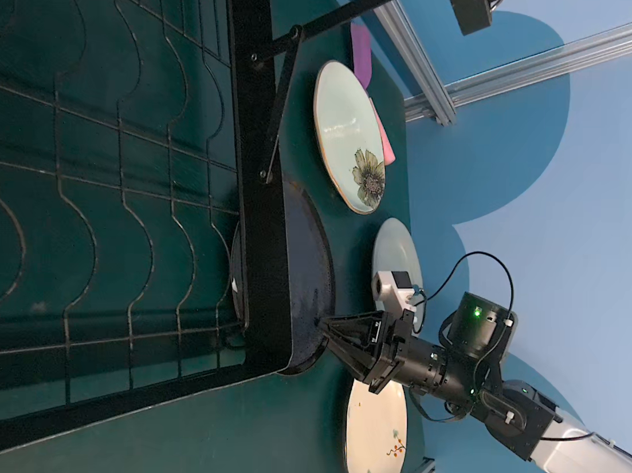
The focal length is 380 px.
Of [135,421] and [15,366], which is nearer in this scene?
[15,366]

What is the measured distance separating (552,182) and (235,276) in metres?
0.654

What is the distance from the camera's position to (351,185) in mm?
572

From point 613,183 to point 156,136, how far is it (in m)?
0.745

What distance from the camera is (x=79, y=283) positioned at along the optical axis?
26.5 centimetres

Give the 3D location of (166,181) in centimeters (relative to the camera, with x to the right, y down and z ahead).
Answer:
(-11.2, -3.7, 32.9)

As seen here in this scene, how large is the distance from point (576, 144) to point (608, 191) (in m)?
0.106

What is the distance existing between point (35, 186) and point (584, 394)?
2.610 feet

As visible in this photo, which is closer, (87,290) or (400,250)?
(87,290)

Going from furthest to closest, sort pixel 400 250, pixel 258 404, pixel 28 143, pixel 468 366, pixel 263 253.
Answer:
1. pixel 400 250
2. pixel 468 366
3. pixel 258 404
4. pixel 263 253
5. pixel 28 143

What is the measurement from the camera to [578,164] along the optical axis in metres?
0.692

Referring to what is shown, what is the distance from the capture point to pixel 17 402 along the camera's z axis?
0.229 meters

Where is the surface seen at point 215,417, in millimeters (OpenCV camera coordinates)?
(-83, 145, 328)

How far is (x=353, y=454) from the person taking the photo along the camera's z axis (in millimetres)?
474

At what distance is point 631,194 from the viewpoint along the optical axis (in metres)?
0.633

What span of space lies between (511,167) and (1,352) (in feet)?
2.642

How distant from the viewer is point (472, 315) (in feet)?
1.328

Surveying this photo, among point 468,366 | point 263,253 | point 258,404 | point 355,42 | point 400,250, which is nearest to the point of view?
point 263,253

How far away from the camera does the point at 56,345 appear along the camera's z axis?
0.246 metres

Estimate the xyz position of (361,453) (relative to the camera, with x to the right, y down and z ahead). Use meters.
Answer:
(0.065, 0.280, 0.495)

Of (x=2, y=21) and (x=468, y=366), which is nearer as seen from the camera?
(x=2, y=21)

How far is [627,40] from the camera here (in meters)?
0.672

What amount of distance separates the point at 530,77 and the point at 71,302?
0.842 m
